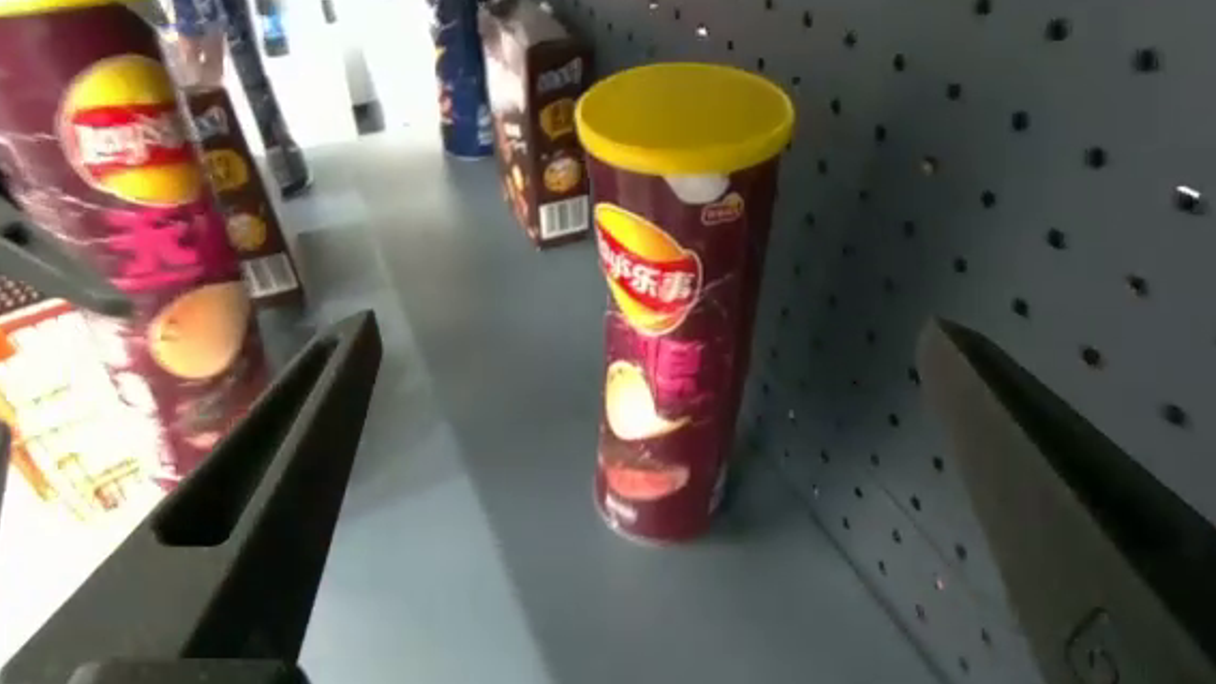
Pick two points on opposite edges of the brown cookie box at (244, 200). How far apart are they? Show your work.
Physical size ≈ 14.7 cm
Edge pixels: (207, 89), (279, 305)
Size in the image = √((279 - 207)² + (305 - 89)²) = 228 px
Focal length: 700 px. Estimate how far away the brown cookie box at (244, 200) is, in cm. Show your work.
Distance from the camera = focal length × physical size / size in the image = 700 × 14.7 / 228 = 45.1 cm
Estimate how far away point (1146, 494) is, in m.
0.08
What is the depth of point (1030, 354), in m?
0.22
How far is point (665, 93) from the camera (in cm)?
23.7
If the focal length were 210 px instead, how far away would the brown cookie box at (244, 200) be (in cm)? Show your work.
Distance from the camera = focal length × physical size / size in the image = 210 × 14.7 / 228 = 13.5 cm
